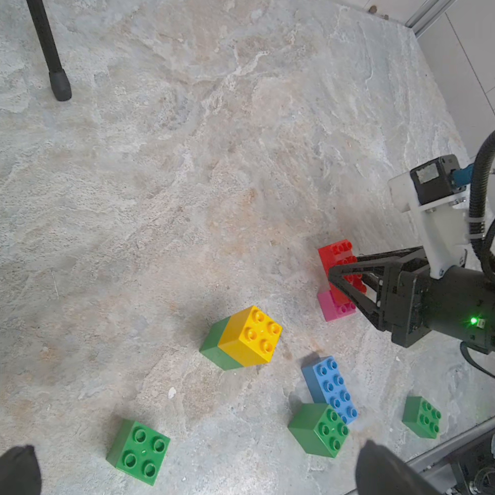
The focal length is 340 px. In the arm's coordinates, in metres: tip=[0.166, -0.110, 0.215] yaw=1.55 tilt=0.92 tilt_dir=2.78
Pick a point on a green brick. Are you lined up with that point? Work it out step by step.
Green brick: at (139, 449)
Going straight down, the gripper lands at: (93, 427)
Gap right in the picture ≈ 0.028 m
Gap up in the picture ≈ -0.012 m
Picture right, in the arm's axes = (cos(yaw), sin(yaw)) = (cos(1.55), sin(1.55)) = (0.021, 1.000)
Picture up, in the arm's axes = (-sin(yaw), cos(yaw)) = (-1.000, 0.021)
Move = gap right × picture right + gap up × picture up = 0.028 × (0.021, 1.000) + (-0.012) × (-1.000, 0.021) = (0.013, 0.028) m
Goal = tip + move = (0.166, -0.110) + (0.013, 0.028) = (0.179, -0.082) m
Length of the move = √(0.013² + 0.028²) = 0.031 m
Lined up (within 0.02 m)? 0.031 ≥ 0.02, so no
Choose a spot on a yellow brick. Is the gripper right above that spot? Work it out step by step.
Yellow brick: at (249, 340)
Going straight down, the gripper lands at: (93, 427)
Gap right in the picture ≈ 0.099 m
Gap up in the picture ≈ 0.057 m
Picture right, in the arm's axes = (cos(yaw), sin(yaw)) = (cos(1.55), sin(1.55)) = (0.021, 1.000)
Picture up, in the arm's axes = (-sin(yaw), cos(yaw)) = (-1.000, 0.021)
Move = gap right × picture right + gap up × picture up = 0.099 × (0.021, 1.000) + 0.057 × (-1.000, 0.021) = (-0.055, 0.100) m
Goal = tip + move = (0.166, -0.110) + (-0.055, 0.100) = (0.111, -0.010) m
Length of the move = √((-0.055)² + 0.100²) = 0.114 m
Lined up (within 0.02 m)? 0.114 ≥ 0.02, so no
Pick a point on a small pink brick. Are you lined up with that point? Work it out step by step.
Small pink brick: at (334, 310)
Going straight down, the gripper lands at: (93, 427)
Gap right in the picture ≈ 0.253 m
Gap up in the picture ≈ 0.109 m
Picture right, in the arm's axes = (cos(yaw), sin(yaw)) = (cos(1.55), sin(1.55)) = (0.021, 1.000)
Picture up, in the arm's axes = (-sin(yaw), cos(yaw)) = (-1.000, 0.021)
Move = gap right × picture right + gap up × picture up = 0.253 × (0.021, 1.000) + 0.109 × (-1.000, 0.021) = (-0.104, 0.255) m
Goal = tip + move = (0.166, -0.110) + (-0.104, 0.255) = (0.062, 0.145) m
Length of the move = √((-0.104)² + 0.255²) = 0.275 m
Lined up (within 0.02 m)? 0.275 ≥ 0.02, so no
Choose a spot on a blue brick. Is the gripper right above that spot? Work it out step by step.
Blue brick: at (327, 385)
Going straight down, the gripper lands at: (93, 427)
Gap right in the picture ≈ 0.219 m
Gap up in the picture ≈ 0.033 m
Picture right, in the arm's axes = (cos(yaw), sin(yaw)) = (cos(1.55), sin(1.55)) = (0.021, 1.000)
Picture up, in the arm's axes = (-sin(yaw), cos(yaw)) = (-1.000, 0.021)
Move = gap right × picture right + gap up × picture up = 0.219 × (0.021, 1.000) + 0.033 × (-1.000, 0.021) = (-0.028, 0.220) m
Goal = tip + move = (0.166, -0.110) + (-0.028, 0.220) = (0.138, 0.110) m
Length of the move = √((-0.028)² + 0.220²) = 0.222 m
Lined up (within 0.02 m)? 0.222 ≥ 0.02, so no
